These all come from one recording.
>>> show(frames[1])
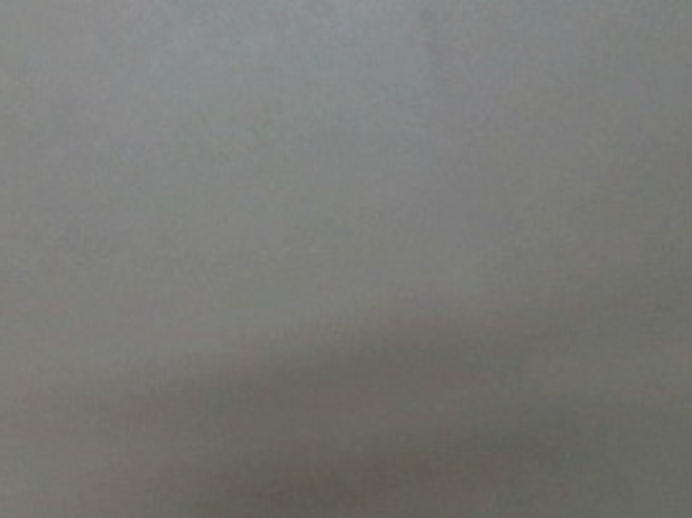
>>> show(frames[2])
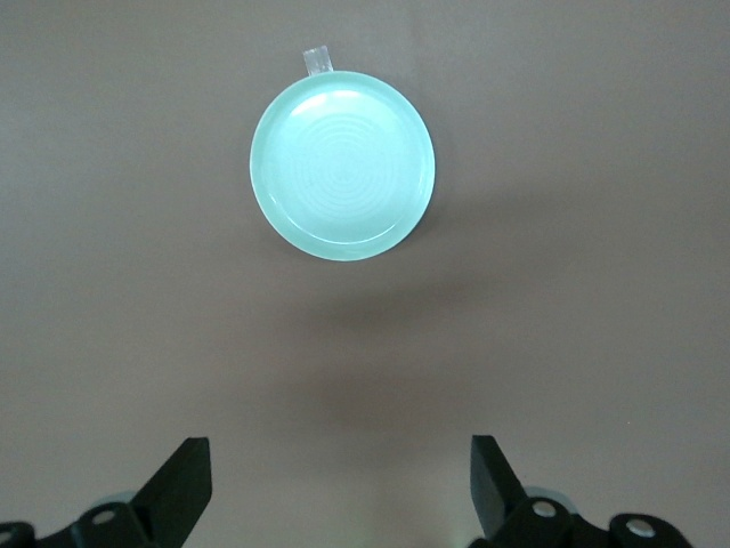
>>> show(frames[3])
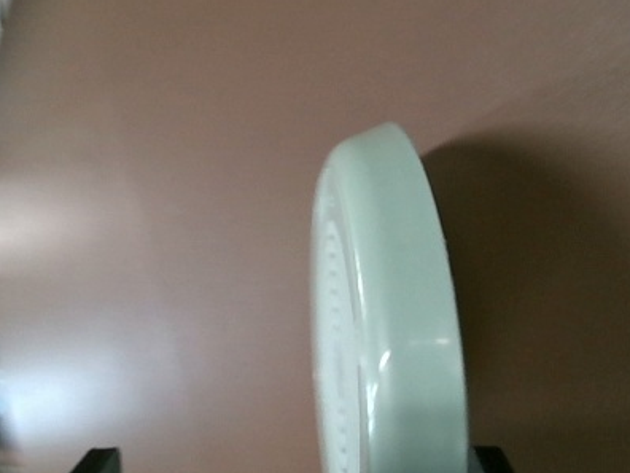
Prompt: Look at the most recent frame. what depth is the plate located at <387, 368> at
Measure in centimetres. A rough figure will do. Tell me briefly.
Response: Depth: 15 centimeters.

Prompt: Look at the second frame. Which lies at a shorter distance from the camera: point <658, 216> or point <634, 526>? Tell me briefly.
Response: Going with point <634, 526>.

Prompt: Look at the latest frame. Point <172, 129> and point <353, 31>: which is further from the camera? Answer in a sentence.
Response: Point <172, 129> is the more distant one.

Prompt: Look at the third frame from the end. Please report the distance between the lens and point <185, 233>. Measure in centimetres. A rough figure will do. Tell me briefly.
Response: 55 centimeters or so.

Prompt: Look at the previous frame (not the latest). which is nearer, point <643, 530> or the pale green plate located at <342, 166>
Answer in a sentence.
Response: That's point <643, 530>.

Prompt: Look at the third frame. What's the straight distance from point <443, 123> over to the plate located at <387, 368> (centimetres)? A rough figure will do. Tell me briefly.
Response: 14 centimeters

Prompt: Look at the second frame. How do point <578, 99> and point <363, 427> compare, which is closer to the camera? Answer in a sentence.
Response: Point <578, 99> is the nearer one.

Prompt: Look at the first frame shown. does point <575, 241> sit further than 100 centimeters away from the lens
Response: No

